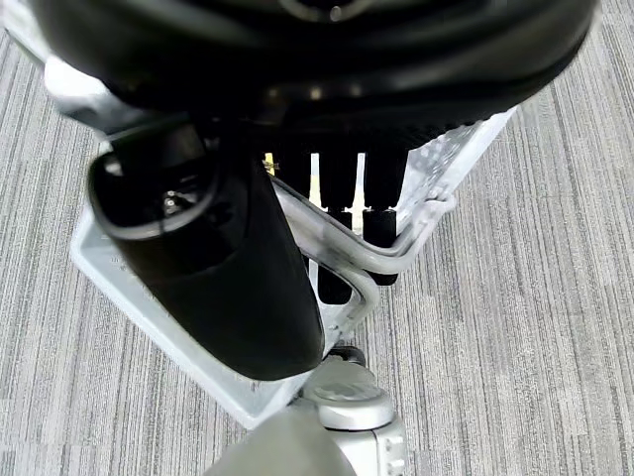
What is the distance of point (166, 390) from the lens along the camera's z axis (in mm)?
641

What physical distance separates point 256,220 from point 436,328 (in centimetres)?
65.0

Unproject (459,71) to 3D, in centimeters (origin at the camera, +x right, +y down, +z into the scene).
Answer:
(2.5, -3.0, 5.2)

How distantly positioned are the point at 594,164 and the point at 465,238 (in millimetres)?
366

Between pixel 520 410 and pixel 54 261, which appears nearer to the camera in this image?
pixel 520 410

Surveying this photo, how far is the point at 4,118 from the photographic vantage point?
2.686 feet

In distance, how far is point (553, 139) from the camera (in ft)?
2.337

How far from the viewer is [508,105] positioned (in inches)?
2.44

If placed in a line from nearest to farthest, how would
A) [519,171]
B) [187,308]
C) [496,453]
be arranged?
[187,308] < [496,453] < [519,171]

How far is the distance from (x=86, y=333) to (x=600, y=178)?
4.038 feet

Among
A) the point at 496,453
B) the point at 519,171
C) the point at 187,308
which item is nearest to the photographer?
the point at 187,308

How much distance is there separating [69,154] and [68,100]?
97.2cm

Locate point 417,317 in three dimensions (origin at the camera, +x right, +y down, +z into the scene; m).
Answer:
(0.215, 0.150, 0.632)

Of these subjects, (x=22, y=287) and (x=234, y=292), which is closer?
(x=234, y=292)

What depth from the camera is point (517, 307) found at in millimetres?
628

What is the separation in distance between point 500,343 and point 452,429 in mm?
197

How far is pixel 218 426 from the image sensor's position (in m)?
0.617

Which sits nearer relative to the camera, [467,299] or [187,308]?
[187,308]

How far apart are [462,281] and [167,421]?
691 millimetres

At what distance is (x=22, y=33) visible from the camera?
150 mm

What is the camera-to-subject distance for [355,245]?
0.361 feet

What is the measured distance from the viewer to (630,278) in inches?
24.92

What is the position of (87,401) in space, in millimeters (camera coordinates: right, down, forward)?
(-495, 334, 645)
